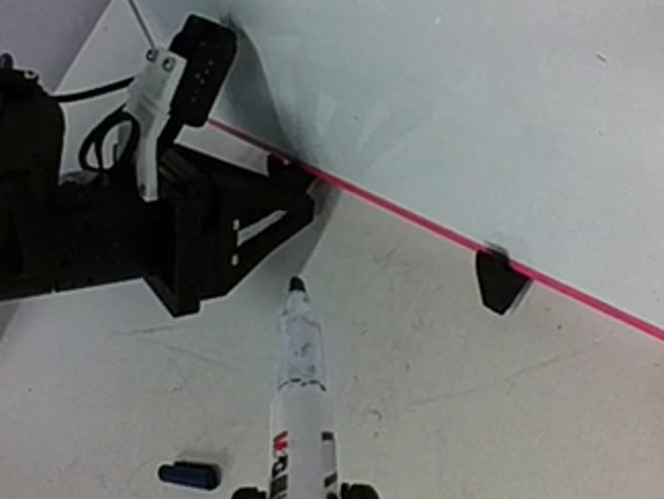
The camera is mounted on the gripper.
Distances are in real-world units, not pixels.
Query: Now find how far point column 156, row 176 is from point column 475, row 354.
Result: 179 mm
Query: Now find how far point column 180, row 328 is from point column 411, row 313.
Result: 170 mm
Query: Now find how far point column 178, row 293 is from point column 342, row 117.
Result: 120 mm
Query: Say how much deeper point column 475, row 354 sits than point column 652, row 285.
Result: 86 mm
Query: Which is closer to where the photo was taken from, point column 180, row 328 or point column 156, row 176?
Result: Point column 156, row 176
